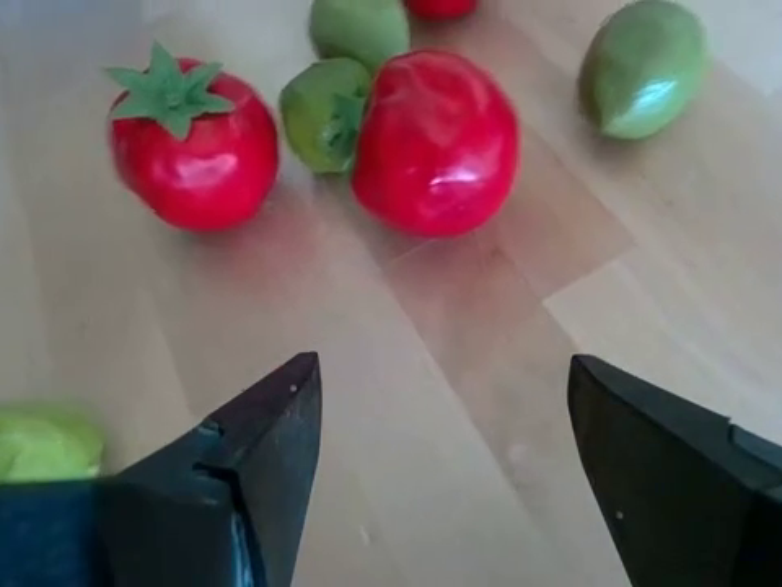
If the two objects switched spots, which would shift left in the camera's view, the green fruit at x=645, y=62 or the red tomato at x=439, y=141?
the green fruit
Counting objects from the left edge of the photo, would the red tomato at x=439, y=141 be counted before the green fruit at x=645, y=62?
yes
